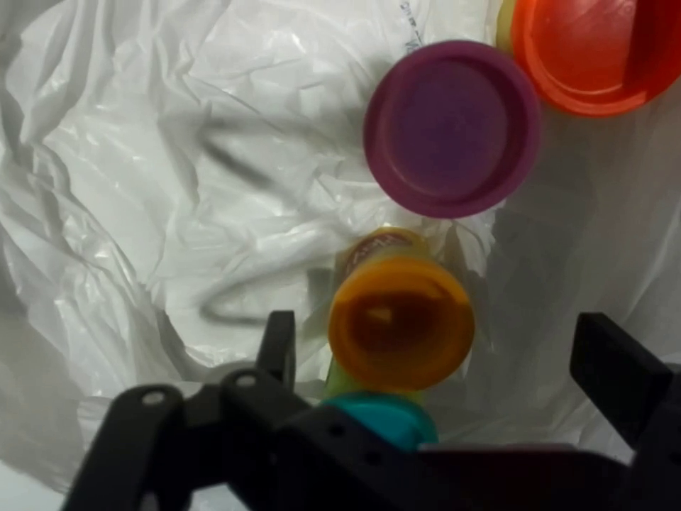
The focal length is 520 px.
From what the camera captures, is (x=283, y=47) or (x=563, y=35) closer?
(x=563, y=35)

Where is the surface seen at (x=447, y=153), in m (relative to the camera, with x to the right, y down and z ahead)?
(0.032, -0.031, 0.157)

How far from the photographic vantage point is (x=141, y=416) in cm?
10.1

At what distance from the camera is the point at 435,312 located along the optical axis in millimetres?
180

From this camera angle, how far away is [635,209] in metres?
0.16

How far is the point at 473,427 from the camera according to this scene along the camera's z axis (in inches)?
8.16

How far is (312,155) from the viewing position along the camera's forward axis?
0.664 feet

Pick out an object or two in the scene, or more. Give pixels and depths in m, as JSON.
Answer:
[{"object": "teal-lidded cup", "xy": [381, 415], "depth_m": 0.183}, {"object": "purple-lidded cup", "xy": [453, 128], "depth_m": 0.154}, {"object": "red-orange-lidded cup", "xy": [605, 56], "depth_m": 0.147}, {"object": "orange cup", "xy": [402, 320], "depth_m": 0.182}]

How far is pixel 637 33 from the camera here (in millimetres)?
145

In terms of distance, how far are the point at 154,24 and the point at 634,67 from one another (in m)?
0.15

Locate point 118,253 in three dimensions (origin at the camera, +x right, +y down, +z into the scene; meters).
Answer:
(-0.093, -0.001, 0.219)

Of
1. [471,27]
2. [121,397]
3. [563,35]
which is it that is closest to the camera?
[121,397]

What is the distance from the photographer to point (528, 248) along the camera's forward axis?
0.715ft

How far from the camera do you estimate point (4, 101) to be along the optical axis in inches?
7.25

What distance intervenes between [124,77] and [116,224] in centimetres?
6.0

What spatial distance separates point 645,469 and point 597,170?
138 mm

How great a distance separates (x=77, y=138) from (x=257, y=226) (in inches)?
2.97

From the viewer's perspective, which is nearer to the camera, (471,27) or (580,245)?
(471,27)
